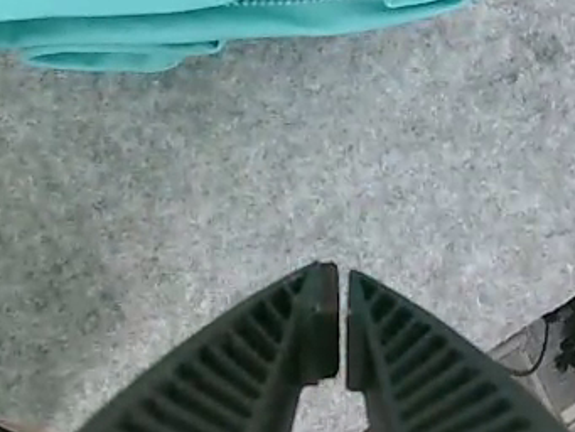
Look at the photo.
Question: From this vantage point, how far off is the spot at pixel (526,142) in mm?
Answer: 308 millimeters

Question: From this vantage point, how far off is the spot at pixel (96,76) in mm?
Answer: 271 millimeters

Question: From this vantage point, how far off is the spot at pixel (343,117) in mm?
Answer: 290 millimeters

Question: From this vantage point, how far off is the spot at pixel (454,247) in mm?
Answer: 309 millimeters

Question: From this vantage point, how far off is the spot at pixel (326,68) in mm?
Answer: 286 millimeters

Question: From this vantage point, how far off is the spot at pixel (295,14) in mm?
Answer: 224 millimeters

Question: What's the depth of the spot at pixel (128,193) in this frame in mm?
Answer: 279 millimeters

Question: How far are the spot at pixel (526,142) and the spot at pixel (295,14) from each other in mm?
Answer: 132 millimeters

